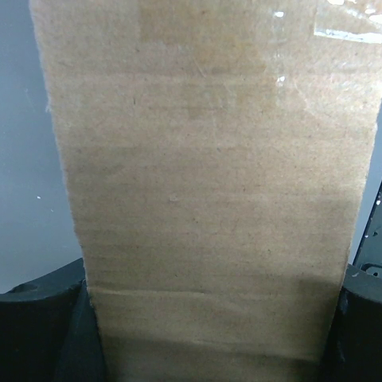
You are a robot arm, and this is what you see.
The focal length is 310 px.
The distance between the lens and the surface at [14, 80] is 29.2 cm.
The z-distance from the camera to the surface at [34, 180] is 31.1 cm.
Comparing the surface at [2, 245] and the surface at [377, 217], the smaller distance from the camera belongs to the surface at [2, 245].
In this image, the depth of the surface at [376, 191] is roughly 36.4 cm.
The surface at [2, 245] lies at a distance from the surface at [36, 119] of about 13.1 cm.
